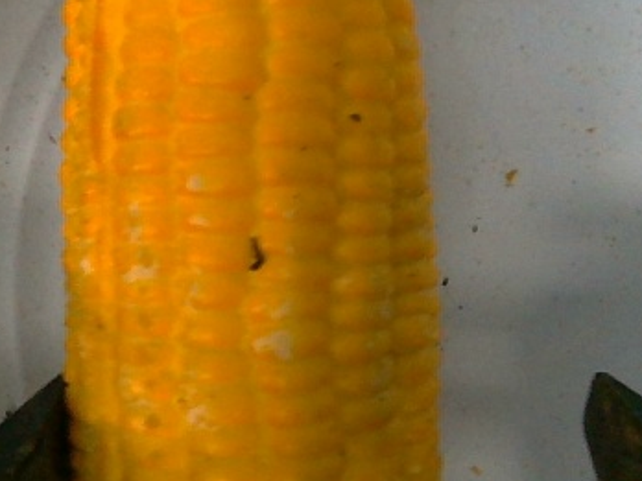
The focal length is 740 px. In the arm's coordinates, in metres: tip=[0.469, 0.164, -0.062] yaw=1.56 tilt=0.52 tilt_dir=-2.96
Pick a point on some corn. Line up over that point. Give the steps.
Corn: at (248, 236)
Where the gripper would land: (314, 391)
Gap right in the image ≈ -0.007 m
Gap up in the image ≈ 0.022 m
Image right, in the arm's axes = (cos(yaw), sin(yaw)) = (cos(1.56), sin(1.56)) = (0.011, 1.000)
Image up, in the arm's axes = (-sin(yaw), cos(yaw)) = (-1.000, 0.011)
Move = gap right · image right + gap up · image up = -0.007 · (0.011, 1.000) + 0.022 · (-1.000, 0.011) = (-0.022, -0.007) m
Target = tip + move = (0.469, 0.164) + (-0.022, -0.007) = (0.447, 0.157) m
Distance to move = √((-0.022)² + (-0.007)²) = 0.023 m
Already lined up (within 0.02 m)? 0.023 ≥ 0.02, so no
